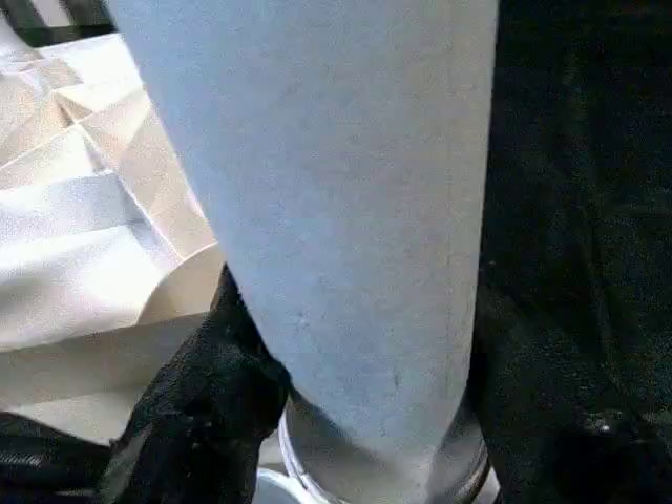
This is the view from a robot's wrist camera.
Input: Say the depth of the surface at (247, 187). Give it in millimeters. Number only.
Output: 52
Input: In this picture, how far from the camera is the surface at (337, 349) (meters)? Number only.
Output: 0.070
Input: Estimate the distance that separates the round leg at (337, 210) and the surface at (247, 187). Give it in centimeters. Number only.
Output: 1.2
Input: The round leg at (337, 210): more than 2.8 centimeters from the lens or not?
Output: yep
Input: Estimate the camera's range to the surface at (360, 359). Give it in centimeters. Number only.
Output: 7.0
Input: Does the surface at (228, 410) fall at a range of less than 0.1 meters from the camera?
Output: yep
